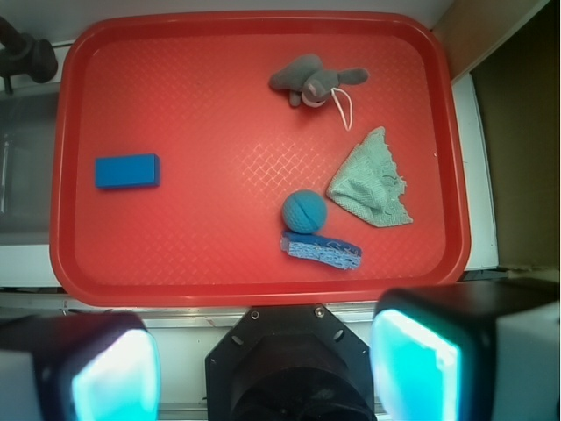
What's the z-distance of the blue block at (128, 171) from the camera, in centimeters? The camera is 27.2 centimeters from the blue block at (128, 171).
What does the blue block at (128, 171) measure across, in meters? Just about 0.031 meters.
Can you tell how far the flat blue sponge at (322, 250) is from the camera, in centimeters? The depth is 25.4 centimeters.
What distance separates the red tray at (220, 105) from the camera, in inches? I'd say 11.5 inches.
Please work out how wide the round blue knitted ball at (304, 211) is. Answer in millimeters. Approximately 39 millimeters.
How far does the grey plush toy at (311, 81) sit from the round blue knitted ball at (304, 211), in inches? Looks like 4.6 inches.
